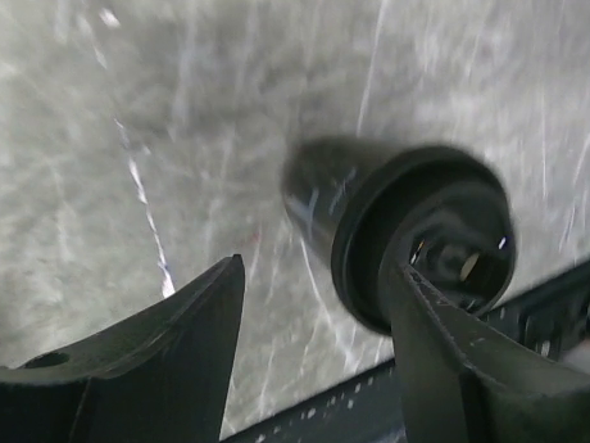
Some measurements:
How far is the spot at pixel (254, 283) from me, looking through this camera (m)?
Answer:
0.303 m
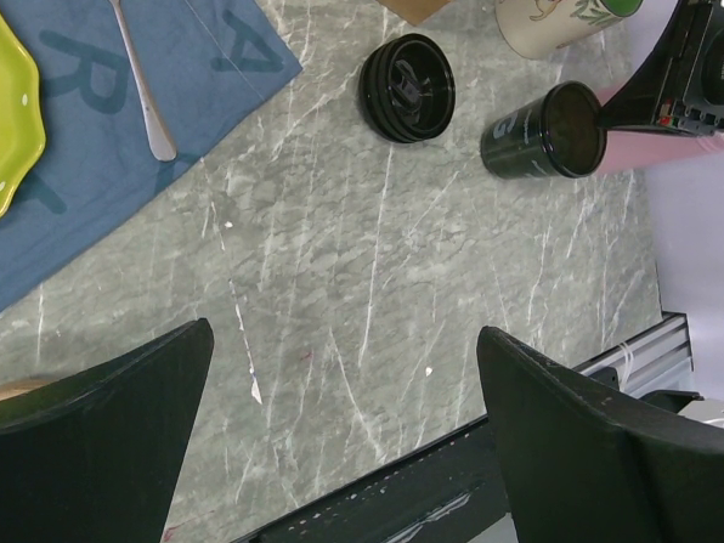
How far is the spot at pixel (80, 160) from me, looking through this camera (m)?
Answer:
0.330 m
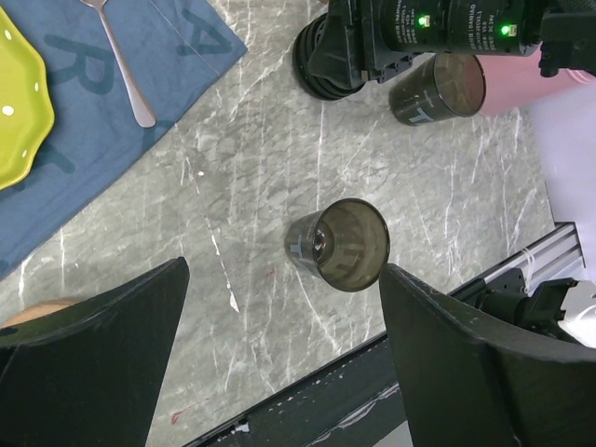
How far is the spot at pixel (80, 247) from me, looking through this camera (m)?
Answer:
0.328 m
